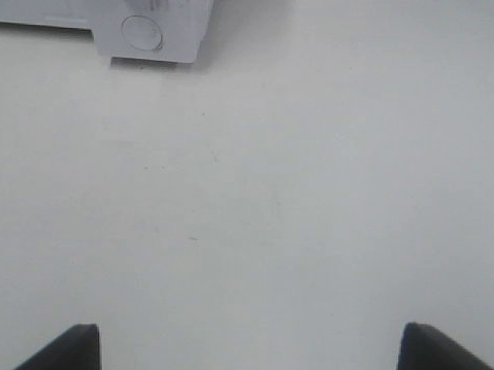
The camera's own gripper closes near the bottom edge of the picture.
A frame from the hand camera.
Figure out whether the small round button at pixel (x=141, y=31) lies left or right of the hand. left
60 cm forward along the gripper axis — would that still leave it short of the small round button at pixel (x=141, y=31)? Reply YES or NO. NO
